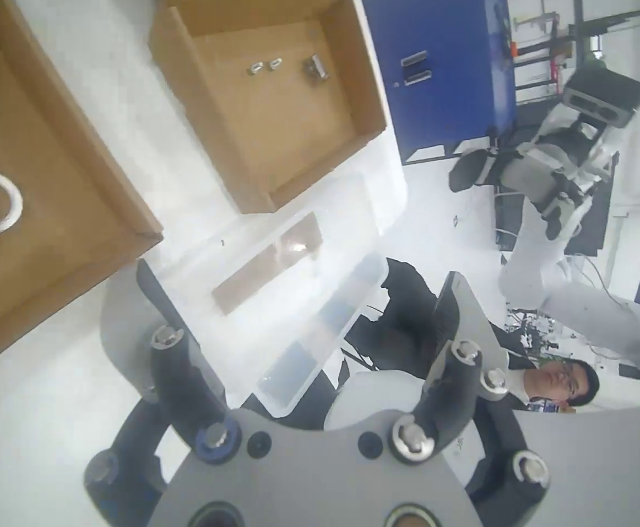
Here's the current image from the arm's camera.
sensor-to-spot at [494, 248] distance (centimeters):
482.3
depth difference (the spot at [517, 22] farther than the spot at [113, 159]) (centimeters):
279.4
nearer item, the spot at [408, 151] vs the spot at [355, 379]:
spot at [355, 379]
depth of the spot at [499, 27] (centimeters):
97.4
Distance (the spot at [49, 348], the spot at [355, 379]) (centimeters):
47.0
